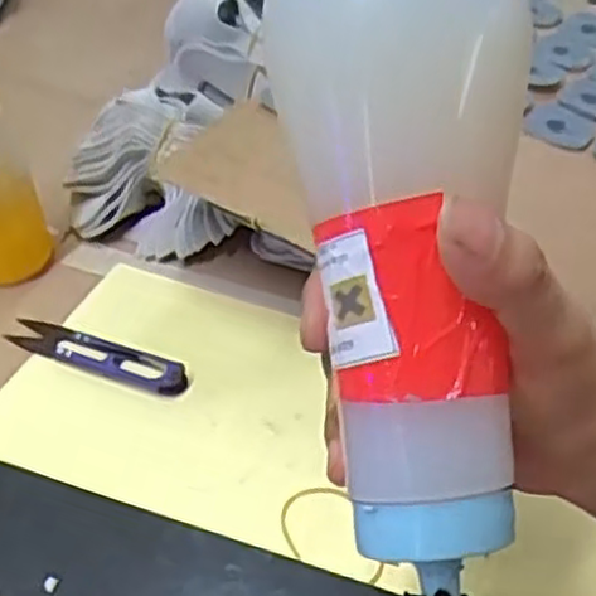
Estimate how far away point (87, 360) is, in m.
0.46
